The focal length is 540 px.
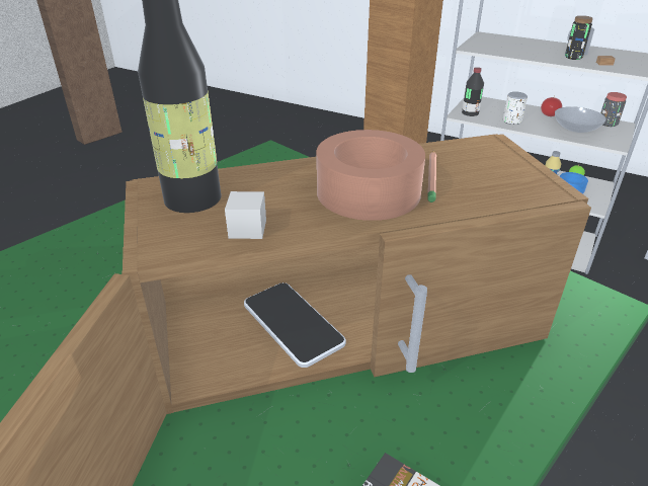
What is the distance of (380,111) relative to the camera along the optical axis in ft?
6.770

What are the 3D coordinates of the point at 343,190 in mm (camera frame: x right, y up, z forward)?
(19, 51, 528)

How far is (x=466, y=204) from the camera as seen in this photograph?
56.4cm

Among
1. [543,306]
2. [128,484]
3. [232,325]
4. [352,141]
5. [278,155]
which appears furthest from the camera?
[278,155]

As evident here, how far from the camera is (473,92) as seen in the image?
84.00 inches

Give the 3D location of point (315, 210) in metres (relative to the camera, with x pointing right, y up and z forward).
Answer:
(-0.009, 0.034, 0.555)

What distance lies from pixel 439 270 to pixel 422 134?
167.6cm

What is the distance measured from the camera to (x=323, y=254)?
739 millimetres

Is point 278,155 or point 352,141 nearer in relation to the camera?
point 352,141

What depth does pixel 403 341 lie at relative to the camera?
59.6cm

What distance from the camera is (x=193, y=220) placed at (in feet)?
1.769

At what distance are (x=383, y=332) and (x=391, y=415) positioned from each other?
0.296ft

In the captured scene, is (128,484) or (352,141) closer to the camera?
(128,484)

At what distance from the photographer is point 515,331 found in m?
0.645

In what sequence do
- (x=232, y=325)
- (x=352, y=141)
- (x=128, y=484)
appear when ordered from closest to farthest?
(x=128, y=484), (x=352, y=141), (x=232, y=325)

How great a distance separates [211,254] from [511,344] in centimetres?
38.9

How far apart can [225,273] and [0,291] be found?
0.324 m

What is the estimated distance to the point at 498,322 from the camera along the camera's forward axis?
2.055 ft

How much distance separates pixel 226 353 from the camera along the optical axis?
0.637 metres

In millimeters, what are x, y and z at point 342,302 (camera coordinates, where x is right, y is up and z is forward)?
(25, -78, 712)

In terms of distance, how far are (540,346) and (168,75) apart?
524 millimetres

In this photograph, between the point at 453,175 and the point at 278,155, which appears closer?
the point at 453,175

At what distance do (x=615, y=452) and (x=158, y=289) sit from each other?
4.890 ft
